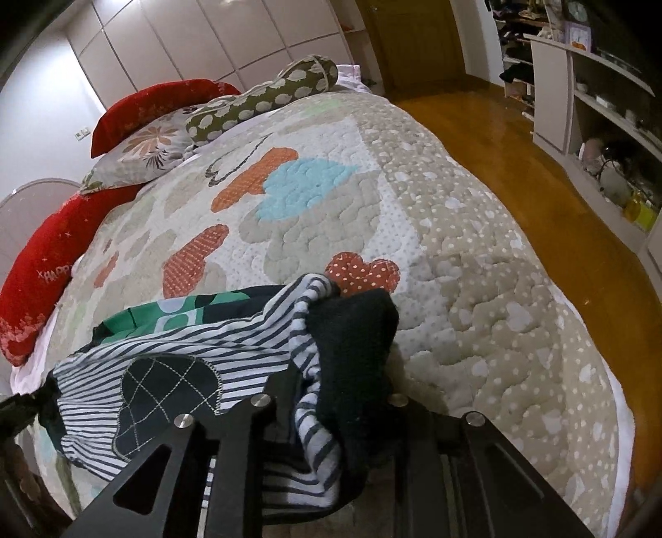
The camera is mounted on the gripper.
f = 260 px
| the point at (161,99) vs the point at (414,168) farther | the point at (161,99) |
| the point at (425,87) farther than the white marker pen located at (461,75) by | not visible |
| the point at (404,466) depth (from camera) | 5 cm |
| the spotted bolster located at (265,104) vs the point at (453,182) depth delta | 30 cm |
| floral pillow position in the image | (141,153) |
